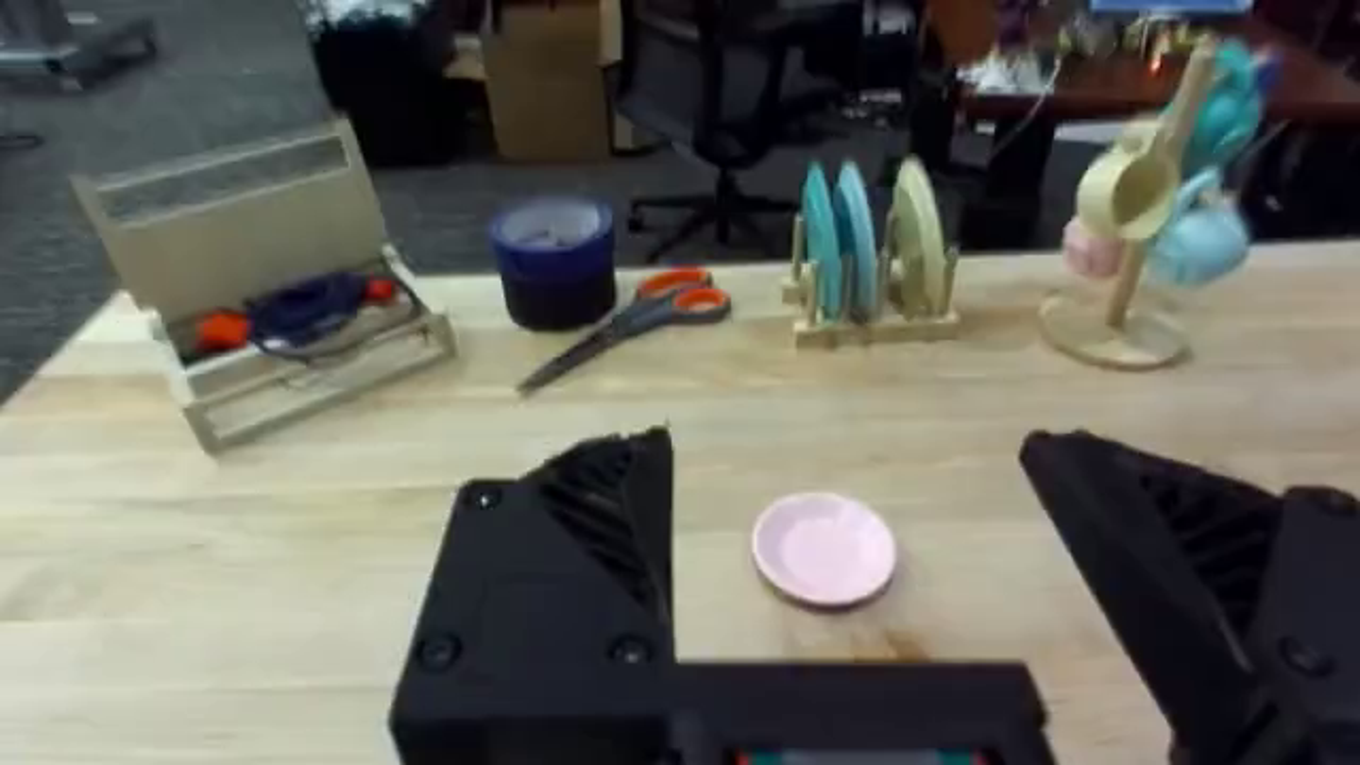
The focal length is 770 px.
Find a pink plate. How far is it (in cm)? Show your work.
Location: (823, 549)
Edge pixels: (753, 549), (893, 549)
Span in the image = 893 - 753 = 140 px
Actual span ~ 7.8 cm
Depth = focal length * actual span / span in the image = 770 * 7.8 / 140 = 42.9 cm
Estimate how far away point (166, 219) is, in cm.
54.1
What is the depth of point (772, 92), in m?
1.96
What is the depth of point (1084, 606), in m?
0.41
